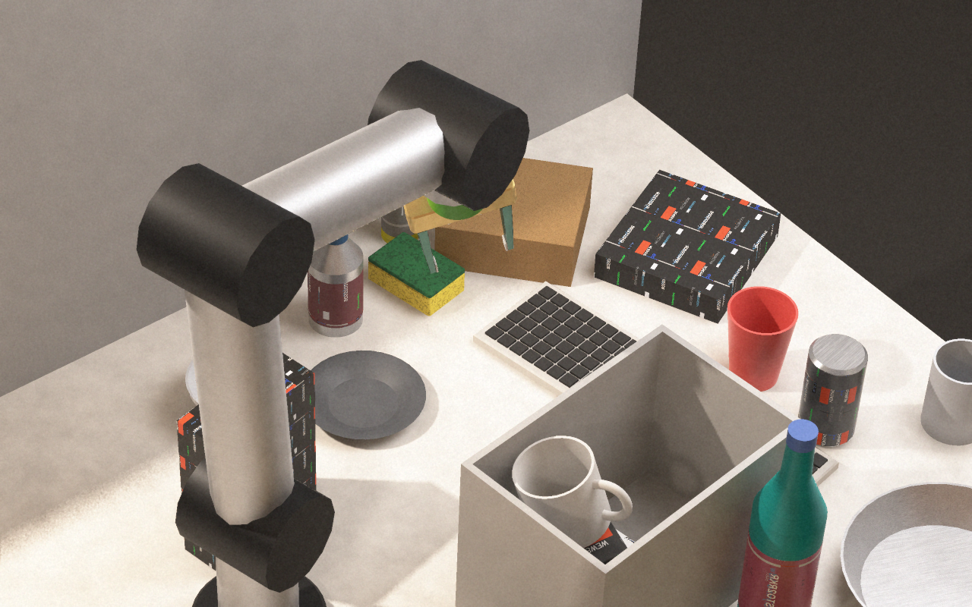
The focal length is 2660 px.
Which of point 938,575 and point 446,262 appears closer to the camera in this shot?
point 938,575

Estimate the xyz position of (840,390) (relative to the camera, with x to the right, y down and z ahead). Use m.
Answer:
(0.392, 0.096, 2.946)

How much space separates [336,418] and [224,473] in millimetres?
466

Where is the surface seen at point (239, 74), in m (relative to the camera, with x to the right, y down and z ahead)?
(-0.276, -0.256, 2.977)

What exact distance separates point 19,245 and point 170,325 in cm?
27.2

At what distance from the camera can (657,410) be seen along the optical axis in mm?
2900

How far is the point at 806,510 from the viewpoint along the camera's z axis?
2.653m

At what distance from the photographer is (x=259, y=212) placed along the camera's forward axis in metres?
2.338

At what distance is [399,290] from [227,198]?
2.697 ft

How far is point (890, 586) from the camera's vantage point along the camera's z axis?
2858mm

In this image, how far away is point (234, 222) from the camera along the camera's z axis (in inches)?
91.69

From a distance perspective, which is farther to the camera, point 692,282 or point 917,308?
point 917,308

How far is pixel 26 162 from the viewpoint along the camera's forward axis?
111.86 inches

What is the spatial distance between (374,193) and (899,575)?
2.612 feet

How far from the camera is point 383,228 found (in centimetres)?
323.3

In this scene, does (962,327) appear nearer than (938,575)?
No

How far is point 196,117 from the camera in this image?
116.99 inches
